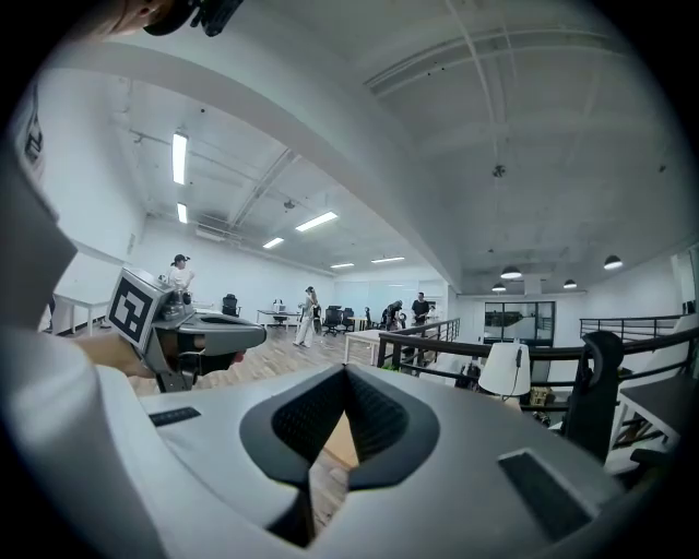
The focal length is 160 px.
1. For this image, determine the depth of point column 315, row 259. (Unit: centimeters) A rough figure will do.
About 690 centimeters
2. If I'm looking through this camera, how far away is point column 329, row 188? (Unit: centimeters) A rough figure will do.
About 311 centimeters
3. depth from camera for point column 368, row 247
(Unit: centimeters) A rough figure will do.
About 603 centimeters
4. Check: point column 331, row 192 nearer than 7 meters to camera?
Yep
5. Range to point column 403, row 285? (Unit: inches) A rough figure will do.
About 229 inches
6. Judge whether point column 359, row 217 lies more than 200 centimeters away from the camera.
Yep
